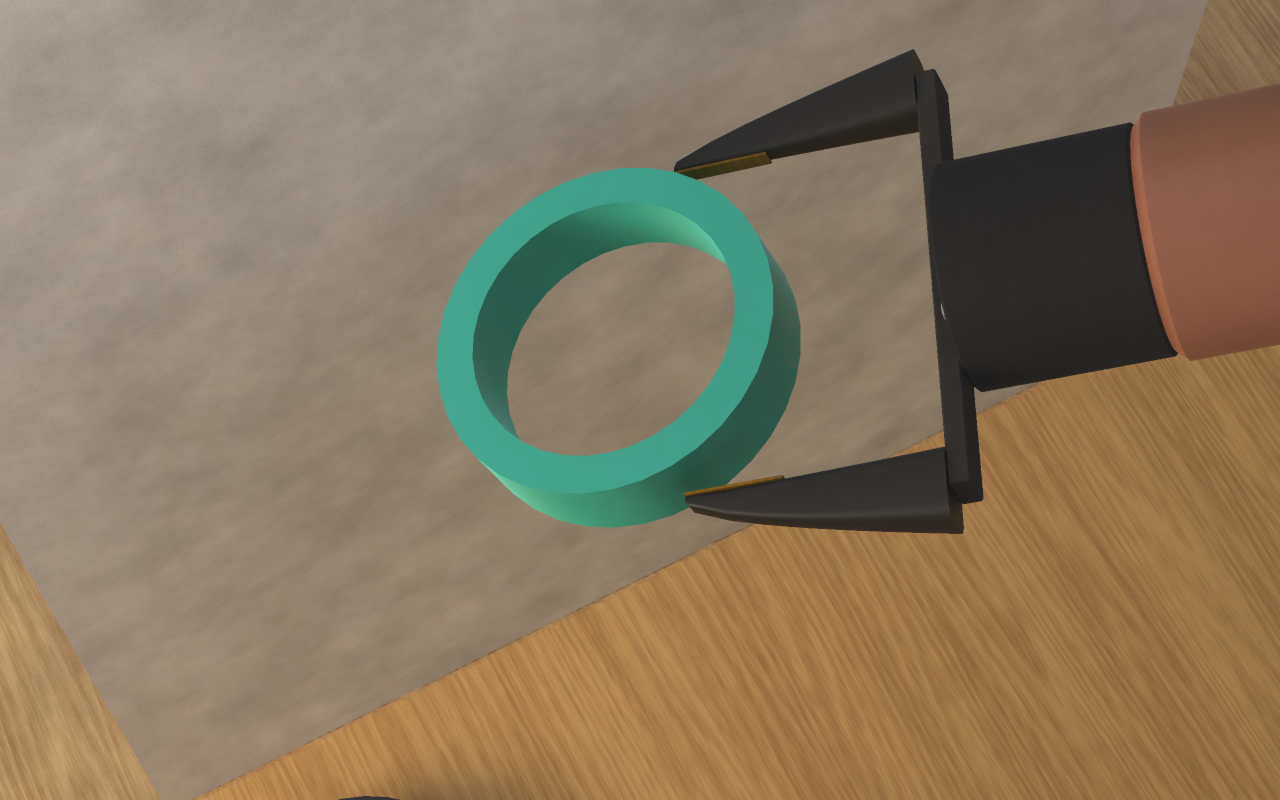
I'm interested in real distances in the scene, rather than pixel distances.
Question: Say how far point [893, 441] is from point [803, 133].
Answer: about 41.1 in

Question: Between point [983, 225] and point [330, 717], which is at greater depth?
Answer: point [330, 717]

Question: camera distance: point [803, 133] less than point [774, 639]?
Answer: yes

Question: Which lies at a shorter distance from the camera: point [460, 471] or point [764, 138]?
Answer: point [764, 138]

